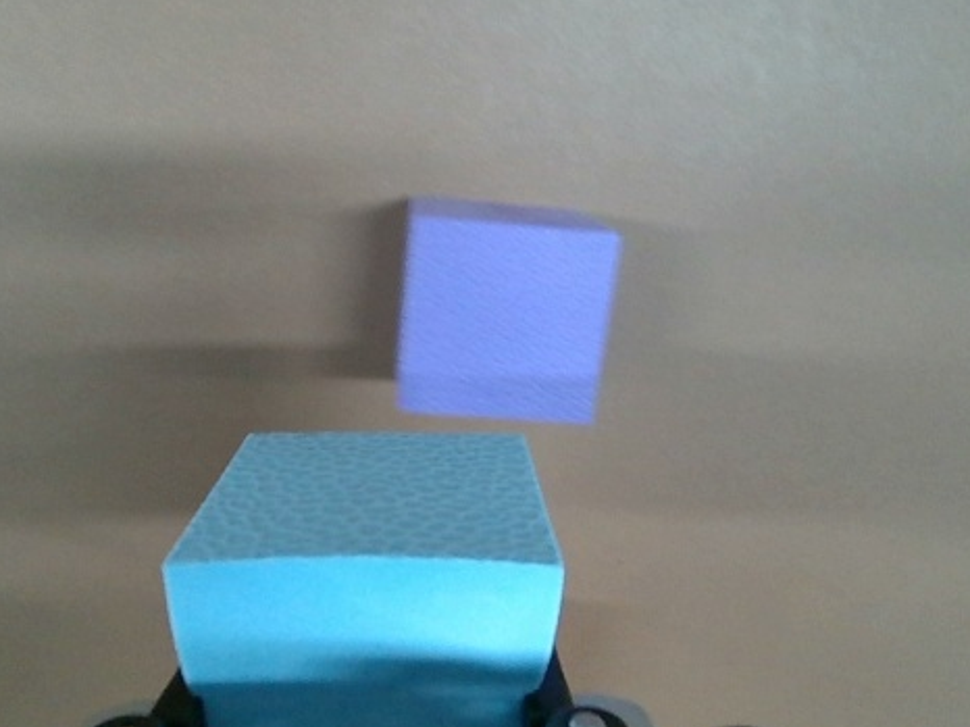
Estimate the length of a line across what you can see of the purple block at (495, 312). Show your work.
Real size ≈ 6.1 cm
Edges: (400, 305), (609, 322)
Size in pixels = √((609 − 400)² + (322 − 305)²) = 210 px
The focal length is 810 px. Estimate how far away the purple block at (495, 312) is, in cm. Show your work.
Distance from the camera = focal length × real size / size in pixels = 810 × 6.1 / 210 = 23.5 cm
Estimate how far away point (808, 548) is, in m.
0.331
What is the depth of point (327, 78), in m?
0.268
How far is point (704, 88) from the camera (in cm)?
27.3
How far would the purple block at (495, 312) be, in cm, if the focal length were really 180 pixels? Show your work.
Distance from the camera = focal length × real size / size in pixels = 180 × 6.1 / 210 = 5.2 cm
